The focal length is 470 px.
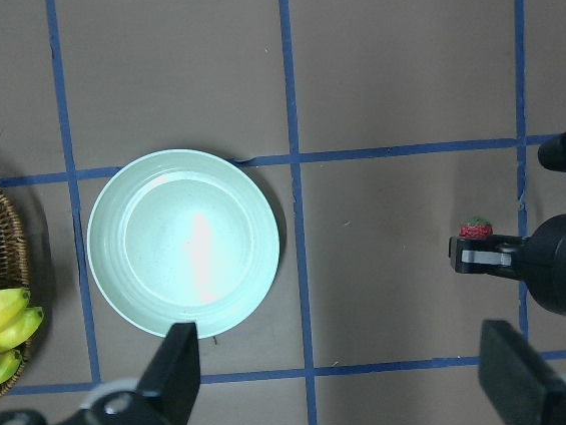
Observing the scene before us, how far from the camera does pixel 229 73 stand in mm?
489

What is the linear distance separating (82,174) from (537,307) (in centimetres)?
51.0

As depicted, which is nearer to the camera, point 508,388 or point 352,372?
point 508,388

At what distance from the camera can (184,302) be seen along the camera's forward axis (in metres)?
0.510

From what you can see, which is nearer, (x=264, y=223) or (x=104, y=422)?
(x=104, y=422)

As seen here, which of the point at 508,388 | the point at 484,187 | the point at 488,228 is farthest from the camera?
the point at 484,187

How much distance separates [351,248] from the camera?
0.501 meters

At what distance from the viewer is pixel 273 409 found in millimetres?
525

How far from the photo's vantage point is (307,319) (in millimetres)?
512

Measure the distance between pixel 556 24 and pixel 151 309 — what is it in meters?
0.515

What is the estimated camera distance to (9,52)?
499mm

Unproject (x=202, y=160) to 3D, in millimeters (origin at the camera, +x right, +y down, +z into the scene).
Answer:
(-81, -52, 480)

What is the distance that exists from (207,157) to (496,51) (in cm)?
31.4

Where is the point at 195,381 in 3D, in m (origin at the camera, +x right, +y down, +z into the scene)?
(-0.026, 0.051, 0.142)

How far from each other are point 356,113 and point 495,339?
1.258 feet

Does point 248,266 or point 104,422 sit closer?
point 104,422

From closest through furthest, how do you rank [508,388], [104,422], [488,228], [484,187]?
1. [104,422]
2. [508,388]
3. [488,228]
4. [484,187]

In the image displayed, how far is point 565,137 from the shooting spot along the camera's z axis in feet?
1.010

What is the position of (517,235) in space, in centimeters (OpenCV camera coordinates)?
(25.1, 2.4, 49.1)

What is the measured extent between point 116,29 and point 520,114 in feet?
1.400

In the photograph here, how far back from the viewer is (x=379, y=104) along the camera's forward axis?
0.485 metres

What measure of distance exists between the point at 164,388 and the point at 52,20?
1.627ft

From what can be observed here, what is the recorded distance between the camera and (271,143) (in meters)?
0.494
